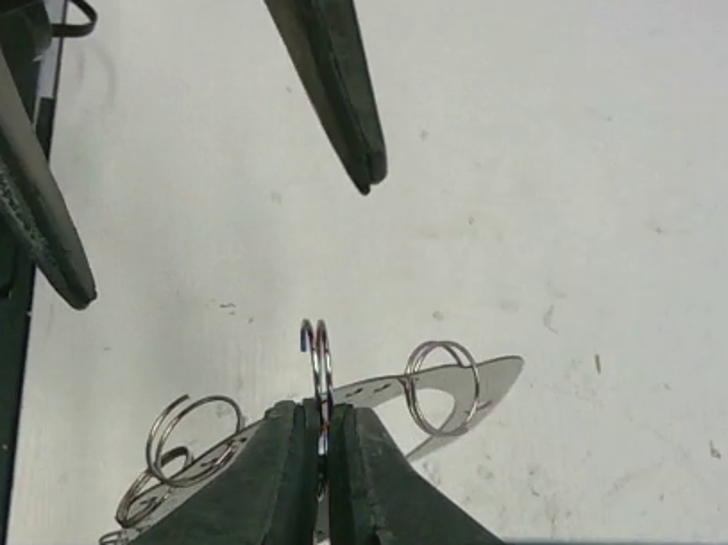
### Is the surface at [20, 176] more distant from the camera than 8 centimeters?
yes

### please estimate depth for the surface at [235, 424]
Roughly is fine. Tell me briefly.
Roughly 42 centimeters from the viewpoint.

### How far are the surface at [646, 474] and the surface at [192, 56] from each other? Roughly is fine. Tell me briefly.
About 40 centimeters.

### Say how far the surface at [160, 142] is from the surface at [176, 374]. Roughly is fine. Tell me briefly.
My estimate is 16 centimeters.

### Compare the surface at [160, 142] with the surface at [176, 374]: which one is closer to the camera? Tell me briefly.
The surface at [176, 374] is in front.

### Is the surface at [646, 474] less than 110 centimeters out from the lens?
yes

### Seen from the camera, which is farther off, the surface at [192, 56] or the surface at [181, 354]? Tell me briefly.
The surface at [192, 56] is farther.

